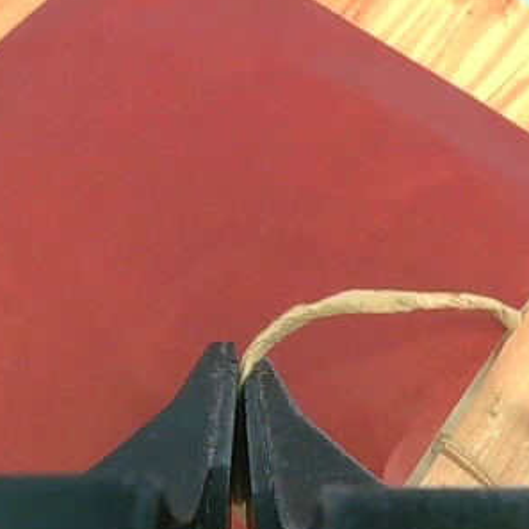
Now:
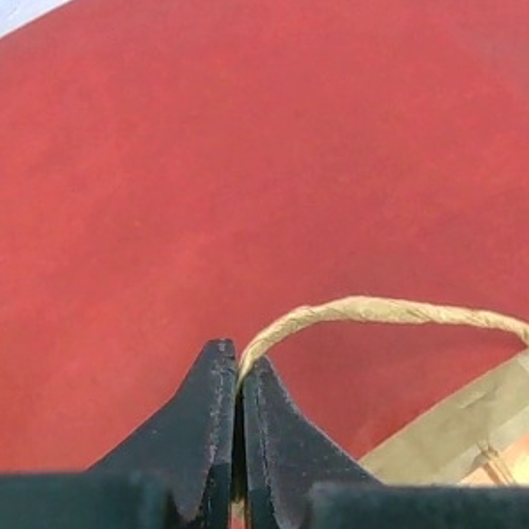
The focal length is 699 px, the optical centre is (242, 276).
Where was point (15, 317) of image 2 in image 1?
out of view
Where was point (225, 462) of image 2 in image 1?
on the gripper
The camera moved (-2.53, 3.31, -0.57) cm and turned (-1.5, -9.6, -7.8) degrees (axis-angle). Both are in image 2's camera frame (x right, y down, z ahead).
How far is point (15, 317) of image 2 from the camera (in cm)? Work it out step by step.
In image 1: out of view, so can't triangulate
Depth ≈ 25.5 cm
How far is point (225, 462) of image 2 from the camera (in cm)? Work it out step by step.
In image 1: it moves with the camera, so can't triangulate
Depth ≈ 8.9 cm
